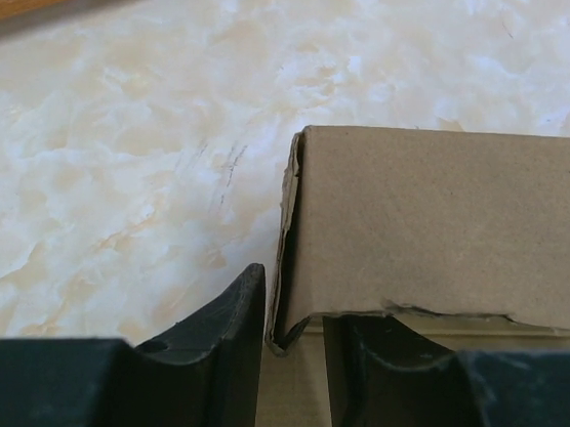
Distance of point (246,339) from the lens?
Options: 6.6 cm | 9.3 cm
9.3 cm
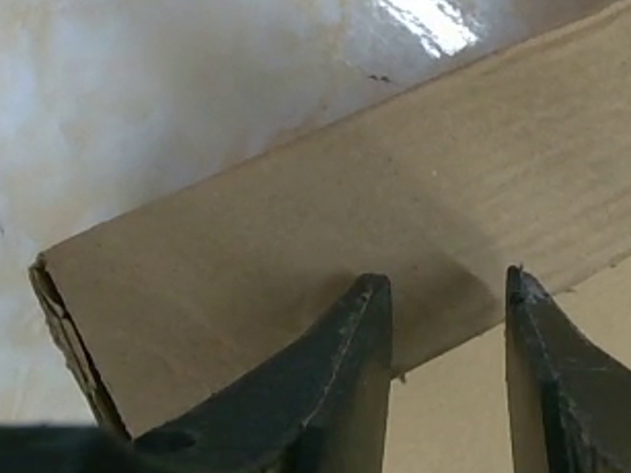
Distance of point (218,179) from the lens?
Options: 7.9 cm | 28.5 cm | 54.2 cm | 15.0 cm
15.0 cm
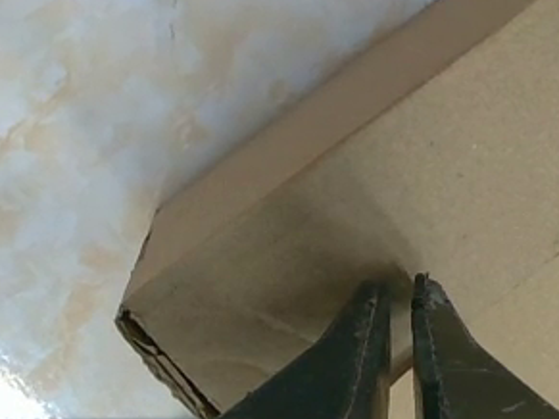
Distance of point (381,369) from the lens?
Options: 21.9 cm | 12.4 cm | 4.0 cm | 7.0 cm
12.4 cm
